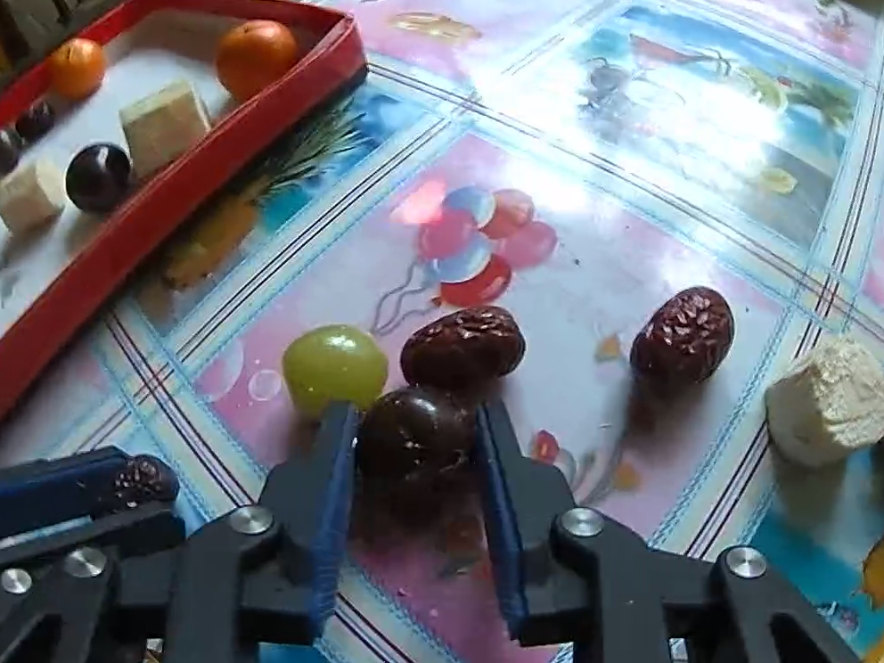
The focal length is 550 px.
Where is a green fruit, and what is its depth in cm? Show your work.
Pixel: (336, 361)
Opposite edges: (283, 378), (387, 359)
Apparent size = sqrt((387 - 283)**2 + (378 - 359)**2) = 106 px
Actual size ~ 2.5 cm
Distance from the camera = focal length * actual size / apparent size = 550 * 2.5 / 106 = 13.0 cm
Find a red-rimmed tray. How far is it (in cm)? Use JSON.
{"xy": [4, 300], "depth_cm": 18.4}
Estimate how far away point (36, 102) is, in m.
0.268
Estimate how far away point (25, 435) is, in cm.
15.0
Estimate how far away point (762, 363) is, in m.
0.125
